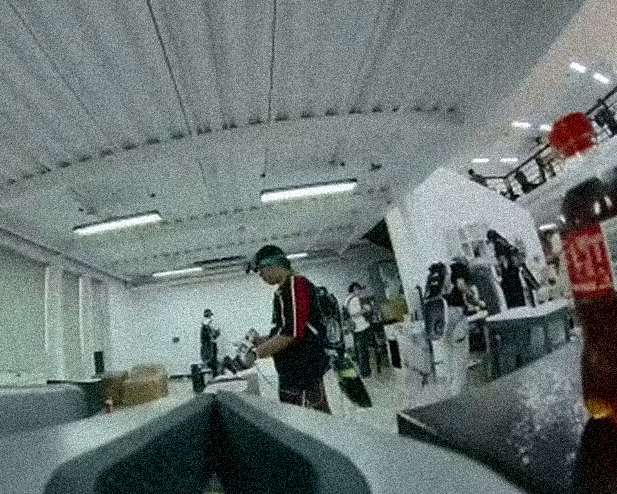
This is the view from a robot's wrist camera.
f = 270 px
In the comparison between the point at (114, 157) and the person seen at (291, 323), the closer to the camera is the person seen at (291, 323).
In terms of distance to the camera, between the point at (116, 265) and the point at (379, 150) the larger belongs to the point at (116, 265).
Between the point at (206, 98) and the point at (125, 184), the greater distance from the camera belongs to the point at (125, 184).
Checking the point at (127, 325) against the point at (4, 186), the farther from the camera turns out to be the point at (127, 325).
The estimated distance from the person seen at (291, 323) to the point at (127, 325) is 3.77 m.
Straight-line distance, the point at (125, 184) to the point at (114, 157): 0.60 m.
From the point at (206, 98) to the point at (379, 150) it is 2.11 m.
